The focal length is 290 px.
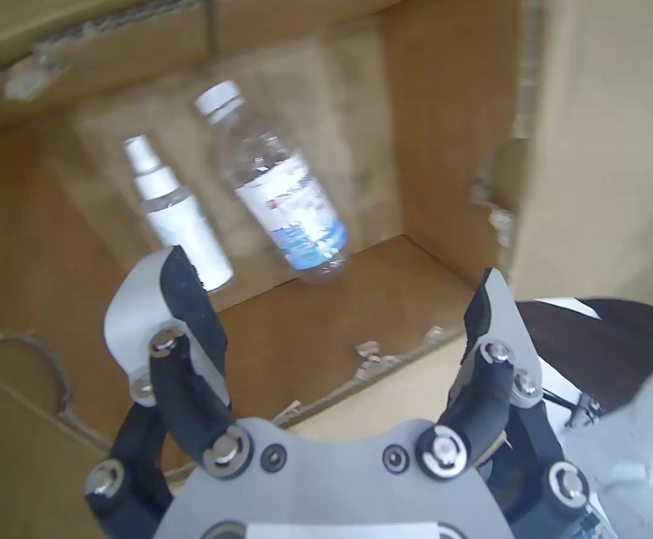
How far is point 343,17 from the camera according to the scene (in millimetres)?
195

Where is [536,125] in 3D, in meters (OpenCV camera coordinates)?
(0.120, -0.082, 0.151)

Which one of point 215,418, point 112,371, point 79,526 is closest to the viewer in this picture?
point 215,418

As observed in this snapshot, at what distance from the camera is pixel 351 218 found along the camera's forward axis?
0.322m

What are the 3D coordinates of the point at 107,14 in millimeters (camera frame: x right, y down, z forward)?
(-68, -78, 80)

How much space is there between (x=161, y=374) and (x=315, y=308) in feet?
0.707

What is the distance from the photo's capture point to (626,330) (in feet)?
2.124

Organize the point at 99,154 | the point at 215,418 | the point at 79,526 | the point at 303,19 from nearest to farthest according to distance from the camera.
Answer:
the point at 215,418 → the point at 79,526 → the point at 303,19 → the point at 99,154

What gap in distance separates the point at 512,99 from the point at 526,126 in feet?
0.056

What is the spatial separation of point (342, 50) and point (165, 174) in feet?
0.593

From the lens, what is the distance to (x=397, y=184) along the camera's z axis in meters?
0.319

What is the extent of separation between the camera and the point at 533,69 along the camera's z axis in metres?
0.135

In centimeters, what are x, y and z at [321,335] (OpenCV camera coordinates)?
(-0.4, 5.8, 25.9)

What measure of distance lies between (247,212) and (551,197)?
9.71 inches

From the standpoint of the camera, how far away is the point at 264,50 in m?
0.217

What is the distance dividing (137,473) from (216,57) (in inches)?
10.03

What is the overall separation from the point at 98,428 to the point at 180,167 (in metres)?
0.194

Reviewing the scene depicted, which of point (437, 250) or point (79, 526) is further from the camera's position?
point (437, 250)

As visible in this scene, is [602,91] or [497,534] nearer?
[497,534]

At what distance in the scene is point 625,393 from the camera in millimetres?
571

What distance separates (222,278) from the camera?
10.76 inches

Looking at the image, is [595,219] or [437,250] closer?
[595,219]

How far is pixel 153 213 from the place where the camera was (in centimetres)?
22.0
